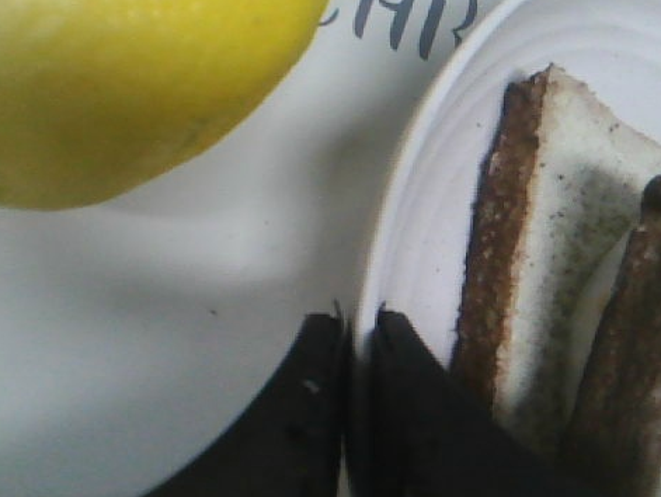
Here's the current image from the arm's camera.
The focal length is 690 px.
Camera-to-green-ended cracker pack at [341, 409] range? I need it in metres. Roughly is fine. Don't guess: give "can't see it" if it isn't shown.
can't see it
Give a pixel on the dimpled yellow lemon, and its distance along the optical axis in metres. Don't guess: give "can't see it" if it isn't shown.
[98, 34], 0.10 m
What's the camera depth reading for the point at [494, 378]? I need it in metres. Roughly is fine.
About 0.14 m
